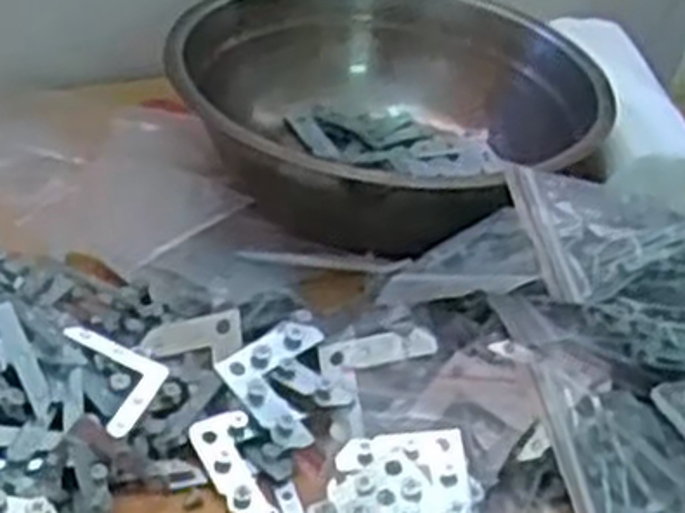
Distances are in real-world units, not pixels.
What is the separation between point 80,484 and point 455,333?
0.531ft

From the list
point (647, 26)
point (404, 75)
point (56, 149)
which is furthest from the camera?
point (647, 26)

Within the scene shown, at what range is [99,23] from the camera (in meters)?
0.681

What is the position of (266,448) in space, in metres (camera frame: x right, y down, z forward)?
(-0.028, 0.071, 0.456)

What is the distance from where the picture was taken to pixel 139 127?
643mm

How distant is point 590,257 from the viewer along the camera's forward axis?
451 millimetres

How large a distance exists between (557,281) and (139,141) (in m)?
0.274

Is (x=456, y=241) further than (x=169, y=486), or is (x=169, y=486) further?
(x=456, y=241)

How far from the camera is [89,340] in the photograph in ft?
1.518

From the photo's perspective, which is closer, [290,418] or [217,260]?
[290,418]

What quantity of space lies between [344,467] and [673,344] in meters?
0.132

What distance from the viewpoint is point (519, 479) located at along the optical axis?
445 mm

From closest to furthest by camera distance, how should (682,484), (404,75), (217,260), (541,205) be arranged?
1. (682,484)
2. (541,205)
3. (217,260)
4. (404,75)

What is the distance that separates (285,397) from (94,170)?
193 millimetres

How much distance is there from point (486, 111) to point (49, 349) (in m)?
0.307

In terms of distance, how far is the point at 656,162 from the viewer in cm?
59.8

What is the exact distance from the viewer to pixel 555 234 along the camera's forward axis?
17.96 inches

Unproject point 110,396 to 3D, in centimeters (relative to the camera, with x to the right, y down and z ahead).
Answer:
(-8.6, 5.2, 45.3)

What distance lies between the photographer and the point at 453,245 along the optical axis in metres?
0.502

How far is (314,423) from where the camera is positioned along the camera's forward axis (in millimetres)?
465

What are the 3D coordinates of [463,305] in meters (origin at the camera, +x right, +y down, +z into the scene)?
(0.050, 0.020, 0.501)

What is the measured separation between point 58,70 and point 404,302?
288 mm

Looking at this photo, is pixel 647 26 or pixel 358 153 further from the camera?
pixel 647 26
